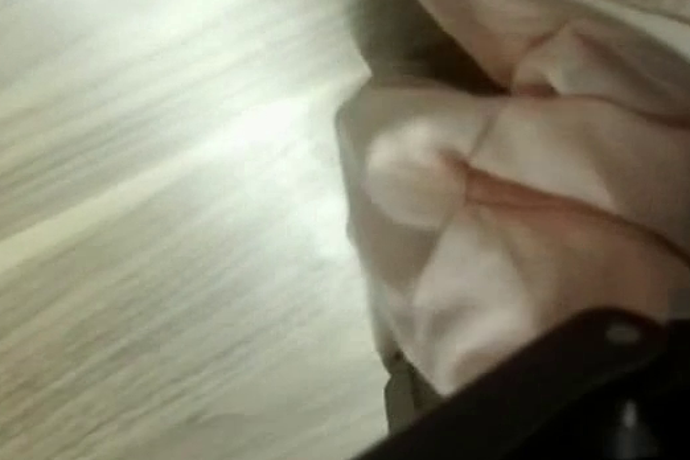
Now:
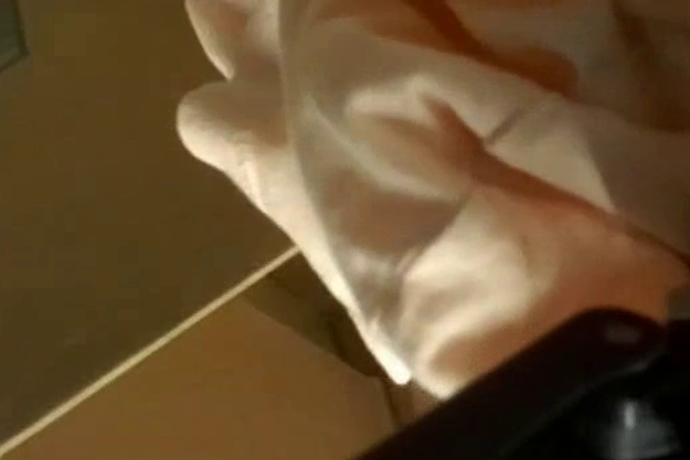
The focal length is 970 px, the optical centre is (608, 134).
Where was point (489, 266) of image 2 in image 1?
moved
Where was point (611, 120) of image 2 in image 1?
moved
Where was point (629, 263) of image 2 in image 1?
moved
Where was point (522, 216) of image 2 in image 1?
moved
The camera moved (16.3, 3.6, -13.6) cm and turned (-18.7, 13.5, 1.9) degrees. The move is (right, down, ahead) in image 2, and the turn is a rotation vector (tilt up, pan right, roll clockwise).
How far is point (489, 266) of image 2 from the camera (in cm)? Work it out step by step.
Same point in image 1: it moved, so can't triangulate
Depth by eye ≈ 15.4 cm
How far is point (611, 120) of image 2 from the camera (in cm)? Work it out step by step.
Same point in image 1: it moved, so can't triangulate
Depth by eye ≈ 15.0 cm
